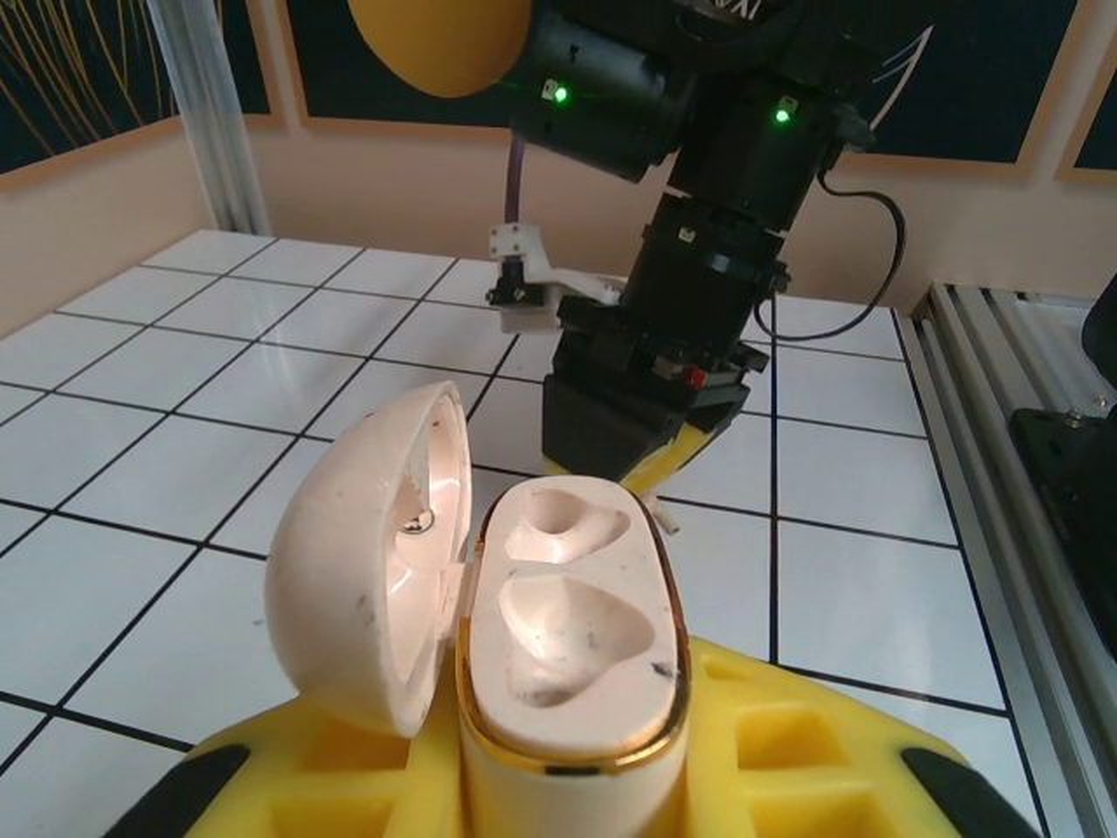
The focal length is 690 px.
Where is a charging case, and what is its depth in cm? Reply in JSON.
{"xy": [561, 620], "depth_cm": 7.5}
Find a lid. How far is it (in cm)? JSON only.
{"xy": [362, 583], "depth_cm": 5.7}
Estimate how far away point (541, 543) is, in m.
0.089
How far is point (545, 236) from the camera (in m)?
0.709
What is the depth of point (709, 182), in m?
0.276
